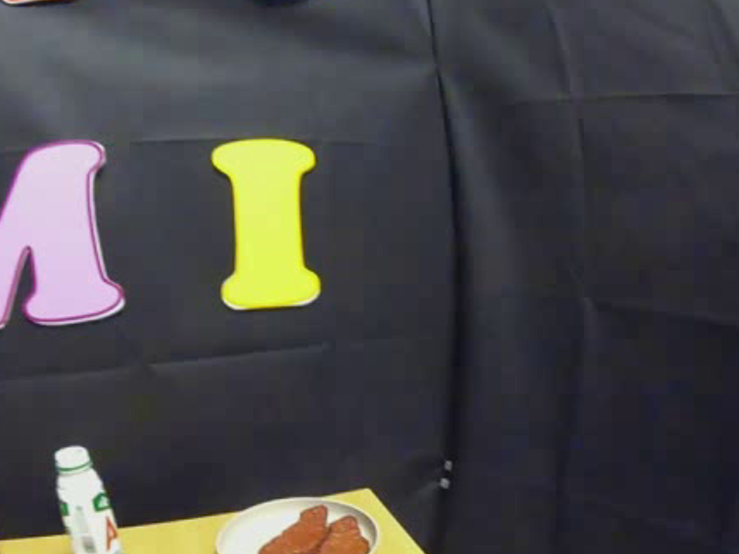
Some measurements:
Q1. What's the distance to point 49,138 from the camera position, in millimetres?
A1. 736 millimetres

Q2. What's the camera depth reading for point 422,417, in millimetres?
A2. 1012 millimetres

Q3. point 321,535 or point 376,425 nearer to camera
A3. point 321,535

Q4. Looking at this photo, what's the depth of point 531,360, in millimetres?
A4. 924 millimetres

